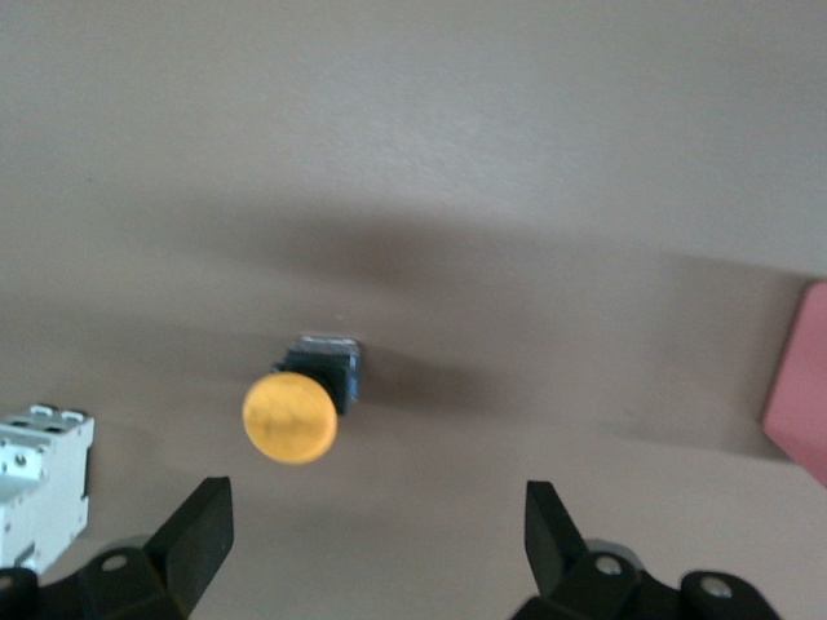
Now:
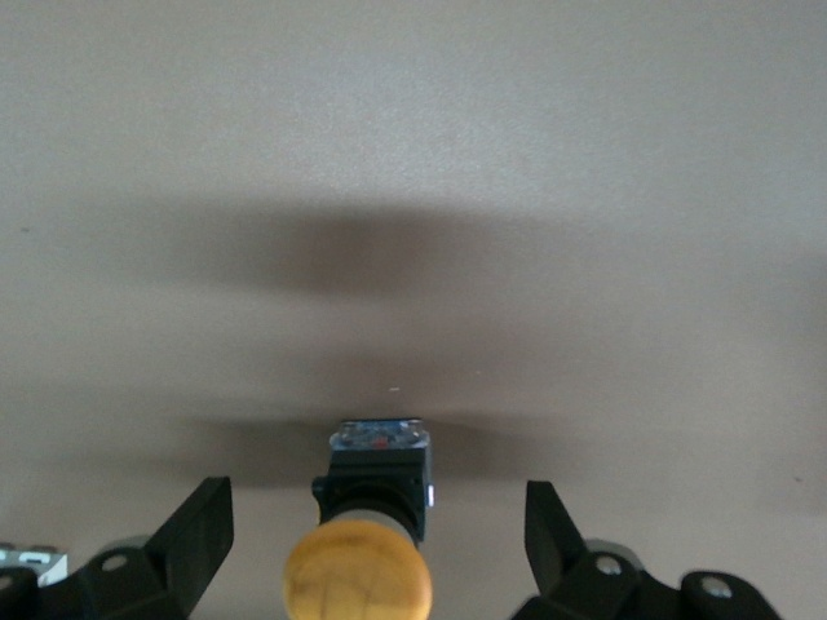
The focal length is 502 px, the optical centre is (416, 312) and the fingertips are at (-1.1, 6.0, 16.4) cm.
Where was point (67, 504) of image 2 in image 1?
[97, 381]
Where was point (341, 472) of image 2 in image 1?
[293, 361]
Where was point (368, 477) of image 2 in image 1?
[309, 364]
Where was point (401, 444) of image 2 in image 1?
[337, 353]
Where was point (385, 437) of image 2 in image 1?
[327, 347]
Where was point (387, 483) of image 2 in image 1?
[322, 368]
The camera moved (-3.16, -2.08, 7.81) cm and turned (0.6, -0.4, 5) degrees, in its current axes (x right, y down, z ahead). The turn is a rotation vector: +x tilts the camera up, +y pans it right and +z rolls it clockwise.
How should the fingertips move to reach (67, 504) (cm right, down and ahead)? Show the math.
Match in image 1: (97, 381)
Lens distortion: small
Corrected for the turn = (97, 381) rotated by (-0.6, 0.4, -5) degrees = (109, 413)
Shift in y = 413 - 504 = -91 px
Pixels from centre = 413 - 312 = 101 px
Depth = (focal length × move down - pixels from centre × move ahead) / shift = (502 × (-2.08) - 101 × 7.81) / (-91) = (-1044.16 - 788.81) / (-91) = -1832.97 / (-91) = 20.1 cm
Right of the camera ≈ -14.2 cm
Down from the camera ≈ 7.8 cm
From the fingertips = (right, down, depth) - fingertips = (-14.2, 7.8, 20.1) - (-1.1, 6.0, 16.4) = (-13.1, 1.8, 3.7) cm
Between the fingers? no
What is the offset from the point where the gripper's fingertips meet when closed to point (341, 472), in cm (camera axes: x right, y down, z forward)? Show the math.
Match in image 1: (293, 361)
Lens distortion: small
Corrected for the turn = (293, 361) rotated by (-0.6, 0.4, -5) degrees = (302, 377)
Shift in y = 377 - 472 = -95 px
Pixels from centre = 377 - 312 = 65 px
Depth = (focal length × move down - pixels from centre × move ahead) / shift = (502 × (-2.08) - 65 × 7.81) / (-95) = (-1044.16 - 507.65) / (-95) = -1551.81 / (-95) = 16.3 cm
Right of the camera = (x - centre x) × depth / focal length = (341 - 416) × 16.3 / 502 = -2.4 cm
Down from the camera = (y - centre y) × depth / focal length = (472 - 312) × 16.3 / 502 = 5.2 cm
From the fingertips = (right, down, depth) - fingertips = (-2.4, 5.2, 16.3) - (-1.1, 6.0, 16.4) = (-1.3, -0.8, -0.1) cm
Between the fingers? yes
